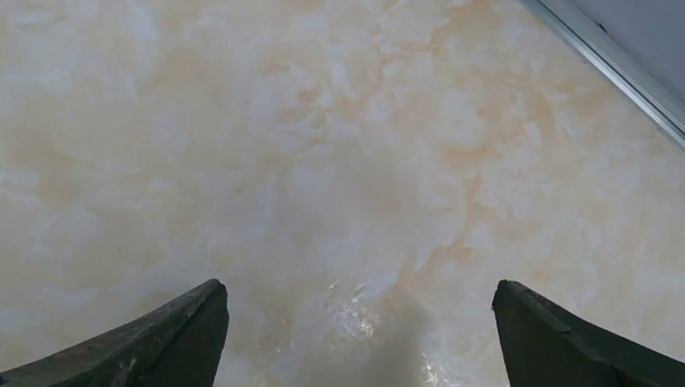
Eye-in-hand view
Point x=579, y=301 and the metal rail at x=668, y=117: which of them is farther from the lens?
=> The metal rail at x=668, y=117.
